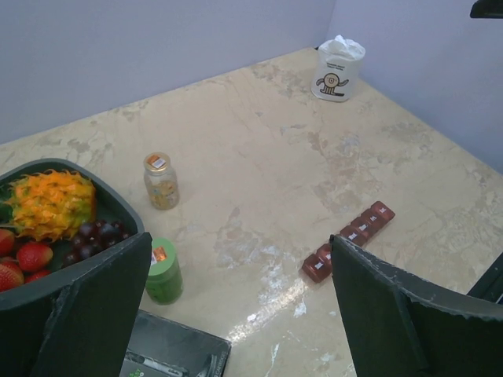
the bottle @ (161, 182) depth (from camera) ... 469 millimetres.
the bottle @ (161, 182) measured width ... 47 millimetres.
